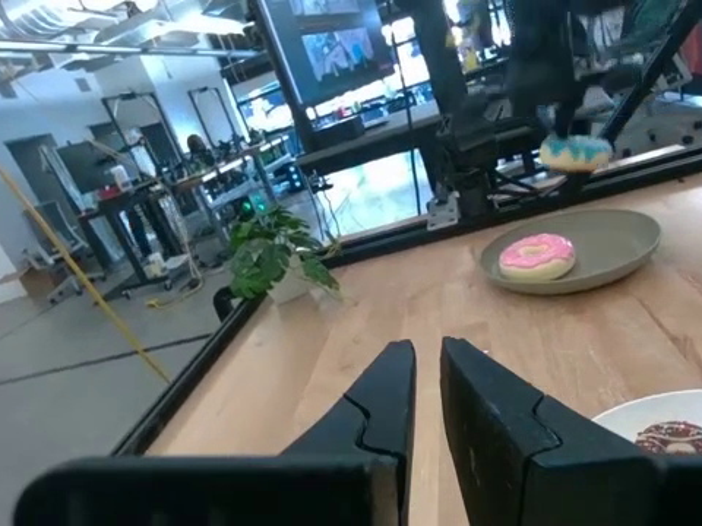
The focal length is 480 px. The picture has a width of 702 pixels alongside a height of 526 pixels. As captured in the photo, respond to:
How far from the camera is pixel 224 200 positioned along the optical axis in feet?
12.978

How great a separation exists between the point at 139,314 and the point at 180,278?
0.444m

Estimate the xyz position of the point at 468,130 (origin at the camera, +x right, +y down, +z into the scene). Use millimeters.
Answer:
(167, -187, 662)

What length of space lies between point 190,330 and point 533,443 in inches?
112.92

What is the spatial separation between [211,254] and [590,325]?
11.807ft

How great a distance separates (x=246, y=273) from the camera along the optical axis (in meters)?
0.620

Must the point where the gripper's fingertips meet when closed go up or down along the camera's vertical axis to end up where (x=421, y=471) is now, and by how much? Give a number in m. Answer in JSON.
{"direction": "down", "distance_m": 0.117}

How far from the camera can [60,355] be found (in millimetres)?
3128

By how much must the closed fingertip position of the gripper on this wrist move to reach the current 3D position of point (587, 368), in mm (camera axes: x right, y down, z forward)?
(159, 59, 232)

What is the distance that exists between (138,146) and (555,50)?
4.022 metres

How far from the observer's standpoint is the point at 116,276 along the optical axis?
3.913 meters

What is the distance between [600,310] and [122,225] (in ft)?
12.385

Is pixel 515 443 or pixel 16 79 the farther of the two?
pixel 16 79

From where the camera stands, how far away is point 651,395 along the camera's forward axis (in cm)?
29.5

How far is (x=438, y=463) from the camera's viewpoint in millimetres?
309

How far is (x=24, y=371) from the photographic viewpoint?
306.2cm

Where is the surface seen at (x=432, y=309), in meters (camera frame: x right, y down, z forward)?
(0.089, 0.050, 0.510)

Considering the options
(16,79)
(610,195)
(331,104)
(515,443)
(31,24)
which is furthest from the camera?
(16,79)

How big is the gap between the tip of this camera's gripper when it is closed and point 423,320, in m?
0.390

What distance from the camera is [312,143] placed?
3.755 feet

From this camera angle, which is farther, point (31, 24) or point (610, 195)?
point (31, 24)

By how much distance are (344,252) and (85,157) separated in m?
3.682

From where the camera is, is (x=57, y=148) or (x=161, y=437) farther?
(x=57, y=148)

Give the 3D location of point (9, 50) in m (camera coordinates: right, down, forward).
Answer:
(-2.641, -1.650, 3.810)

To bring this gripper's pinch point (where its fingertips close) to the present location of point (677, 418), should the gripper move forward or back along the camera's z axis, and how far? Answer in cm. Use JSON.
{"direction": "forward", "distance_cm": 15.2}

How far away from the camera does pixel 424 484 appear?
0.296 metres

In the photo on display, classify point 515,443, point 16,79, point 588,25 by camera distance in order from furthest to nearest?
point 16,79 > point 588,25 > point 515,443
